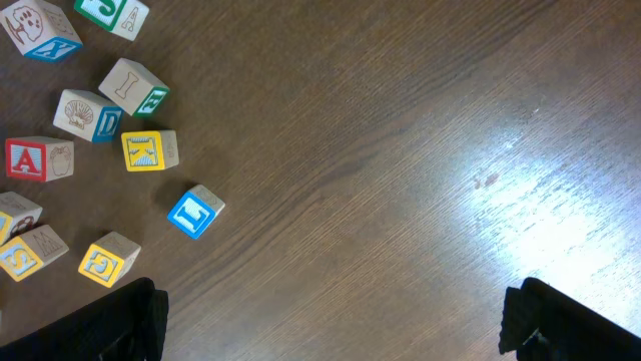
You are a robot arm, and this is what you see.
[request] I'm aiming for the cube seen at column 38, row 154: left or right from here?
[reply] left
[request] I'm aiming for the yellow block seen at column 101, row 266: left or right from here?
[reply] left
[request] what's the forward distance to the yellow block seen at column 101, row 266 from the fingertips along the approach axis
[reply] 14 centimetres
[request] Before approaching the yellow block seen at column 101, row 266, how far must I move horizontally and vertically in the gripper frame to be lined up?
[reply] 18 centimetres left / 11 centimetres down
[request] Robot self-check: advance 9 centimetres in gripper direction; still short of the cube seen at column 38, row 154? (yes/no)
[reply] yes
